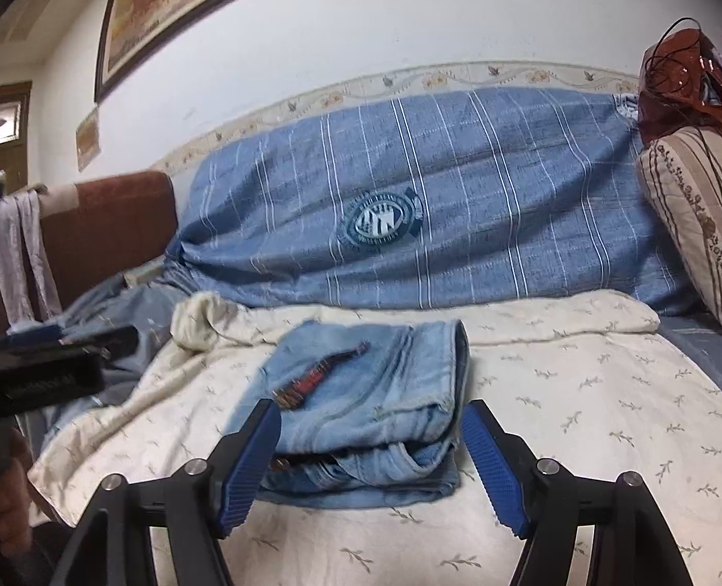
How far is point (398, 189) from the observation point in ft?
1.88

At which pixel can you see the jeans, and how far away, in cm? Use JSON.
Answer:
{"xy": [363, 392], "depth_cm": 25.5}

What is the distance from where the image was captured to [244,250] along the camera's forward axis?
0.63 meters

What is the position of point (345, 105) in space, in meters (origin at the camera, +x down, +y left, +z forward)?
(-0.557, 0.049, 0.820)

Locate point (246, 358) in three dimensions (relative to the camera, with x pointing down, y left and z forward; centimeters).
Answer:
(10.6, 19.0, 49.1)

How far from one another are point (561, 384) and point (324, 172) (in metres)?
0.56

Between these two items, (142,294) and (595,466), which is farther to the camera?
(142,294)

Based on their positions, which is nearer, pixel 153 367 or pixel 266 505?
pixel 266 505

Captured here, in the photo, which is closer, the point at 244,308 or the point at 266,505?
the point at 266,505

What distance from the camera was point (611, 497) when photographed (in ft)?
0.17

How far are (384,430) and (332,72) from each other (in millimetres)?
977

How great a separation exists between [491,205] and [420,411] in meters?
0.42

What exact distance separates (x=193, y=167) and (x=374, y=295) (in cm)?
94.3

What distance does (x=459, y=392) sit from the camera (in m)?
0.24

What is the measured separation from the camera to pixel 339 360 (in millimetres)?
302

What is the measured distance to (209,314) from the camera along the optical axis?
1.763ft

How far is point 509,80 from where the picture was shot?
26.38 inches

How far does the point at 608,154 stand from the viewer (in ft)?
1.35
